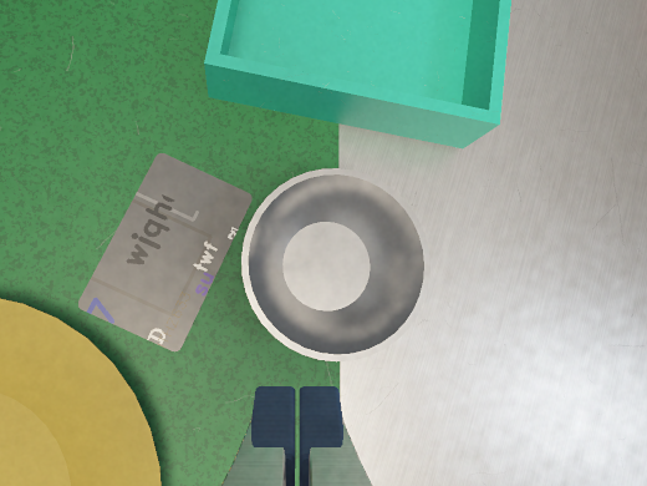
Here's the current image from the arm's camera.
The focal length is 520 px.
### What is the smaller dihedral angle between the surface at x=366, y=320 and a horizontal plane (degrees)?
52

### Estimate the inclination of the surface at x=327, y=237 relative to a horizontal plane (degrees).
0

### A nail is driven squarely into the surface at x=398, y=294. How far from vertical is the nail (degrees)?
62

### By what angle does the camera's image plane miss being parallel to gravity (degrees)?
79

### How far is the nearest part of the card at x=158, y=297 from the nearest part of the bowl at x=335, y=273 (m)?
0.02

